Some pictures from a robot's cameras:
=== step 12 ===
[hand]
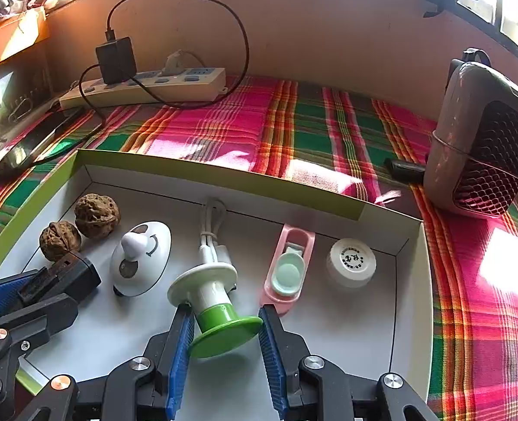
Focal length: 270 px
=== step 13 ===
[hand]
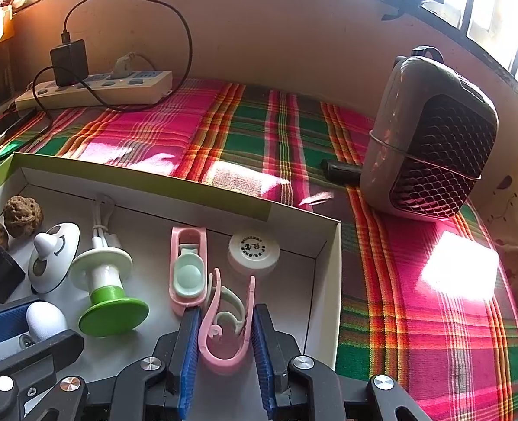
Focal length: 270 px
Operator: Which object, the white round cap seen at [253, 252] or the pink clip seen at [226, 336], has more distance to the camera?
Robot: The white round cap
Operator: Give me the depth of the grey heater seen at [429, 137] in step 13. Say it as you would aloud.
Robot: Fifteen centimetres
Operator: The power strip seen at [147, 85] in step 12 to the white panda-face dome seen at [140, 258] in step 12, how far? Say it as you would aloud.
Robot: Twenty-seven centimetres
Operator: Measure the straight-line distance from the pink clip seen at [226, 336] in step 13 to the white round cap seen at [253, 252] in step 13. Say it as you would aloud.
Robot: Four centimetres
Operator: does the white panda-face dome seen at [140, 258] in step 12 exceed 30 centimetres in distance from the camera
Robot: No
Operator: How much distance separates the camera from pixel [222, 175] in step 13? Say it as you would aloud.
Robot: Twenty centimetres
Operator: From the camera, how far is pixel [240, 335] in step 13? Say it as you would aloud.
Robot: Eleven centimetres
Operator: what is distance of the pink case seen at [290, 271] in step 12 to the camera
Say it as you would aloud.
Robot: Twelve centimetres
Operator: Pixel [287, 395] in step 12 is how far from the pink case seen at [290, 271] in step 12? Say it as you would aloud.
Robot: Six centimetres
